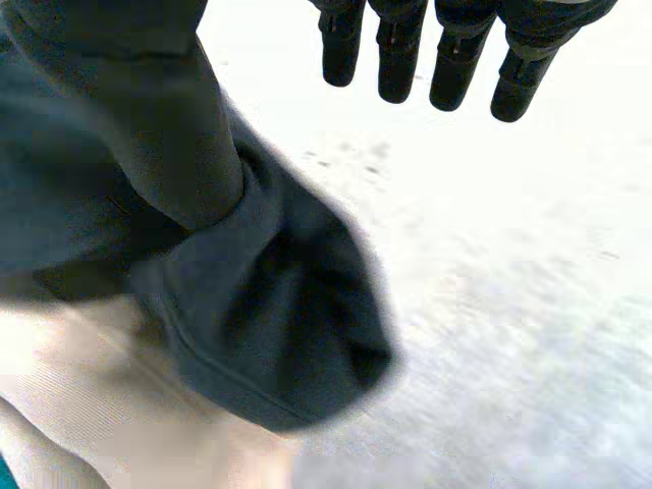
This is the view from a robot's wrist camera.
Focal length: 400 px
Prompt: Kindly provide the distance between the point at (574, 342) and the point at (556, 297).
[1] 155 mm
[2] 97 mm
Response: [2] 97 mm

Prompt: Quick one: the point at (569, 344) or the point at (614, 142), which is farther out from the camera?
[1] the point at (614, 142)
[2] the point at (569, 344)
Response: [2] the point at (569, 344)

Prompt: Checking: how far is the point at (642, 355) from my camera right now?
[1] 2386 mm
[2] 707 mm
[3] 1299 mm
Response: [2] 707 mm

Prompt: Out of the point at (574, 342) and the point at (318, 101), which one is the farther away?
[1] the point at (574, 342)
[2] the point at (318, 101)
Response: [1] the point at (574, 342)

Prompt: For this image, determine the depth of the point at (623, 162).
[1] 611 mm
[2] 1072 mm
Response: [1] 611 mm

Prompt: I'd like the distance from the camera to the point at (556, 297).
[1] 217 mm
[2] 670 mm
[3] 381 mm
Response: [2] 670 mm

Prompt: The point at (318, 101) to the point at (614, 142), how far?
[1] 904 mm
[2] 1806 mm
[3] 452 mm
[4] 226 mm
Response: [3] 452 mm

